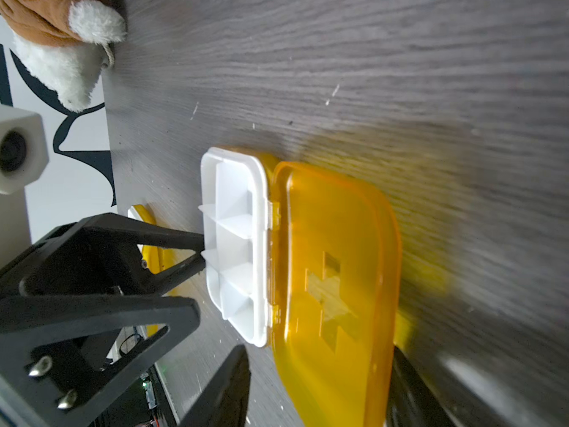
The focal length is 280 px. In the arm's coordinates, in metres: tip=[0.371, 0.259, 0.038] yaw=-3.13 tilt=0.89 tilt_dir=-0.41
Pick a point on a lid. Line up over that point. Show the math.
Lid: at (337, 269)
Where the gripper would land: (371, 329)
Error right in the picture ≈ -0.005 m
Error up in the picture ≈ 0.025 m
Picture right, in the arm's axes = (cos(yaw), sin(yaw)) = (cos(-3.13), sin(-3.13)) = (-1.000, -0.012)
Picture up, in the arm's axes = (-sin(yaw), cos(yaw)) = (0.012, -1.000)
Move = error right × picture right + error up × picture up = -0.005 × (-1.000, -0.012) + 0.025 × (0.012, -1.000) = (0.005, -0.025) m
New position = tip + move = (0.371, 0.259) + (0.005, -0.025) = (0.376, 0.234) m
Distance to move = √(0.005² + (-0.025)²) = 0.025 m
Lined up before moving (within 0.02 m)? 0.025 ≥ 0.02, so no
